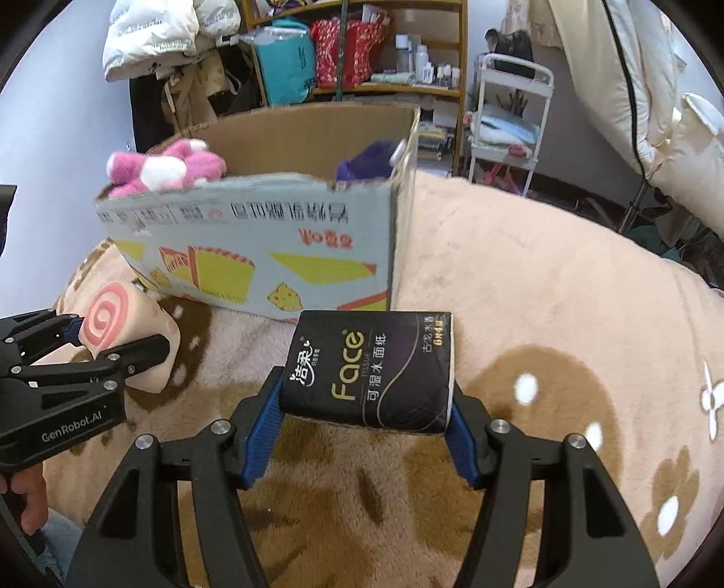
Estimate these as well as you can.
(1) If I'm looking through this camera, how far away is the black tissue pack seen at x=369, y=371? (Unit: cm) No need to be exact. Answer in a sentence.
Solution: The black tissue pack seen at x=369, y=371 appears at a camera distance of 10 cm.
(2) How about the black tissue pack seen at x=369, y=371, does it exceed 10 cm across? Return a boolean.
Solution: False
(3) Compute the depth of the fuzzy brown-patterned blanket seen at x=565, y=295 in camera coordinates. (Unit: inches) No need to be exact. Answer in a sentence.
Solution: The range from the camera to the fuzzy brown-patterned blanket seen at x=565, y=295 is 8 in.
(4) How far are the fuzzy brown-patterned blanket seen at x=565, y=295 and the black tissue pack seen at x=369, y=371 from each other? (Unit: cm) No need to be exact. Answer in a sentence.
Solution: The fuzzy brown-patterned blanket seen at x=565, y=295 and the black tissue pack seen at x=369, y=371 sit about 20 cm from each other.
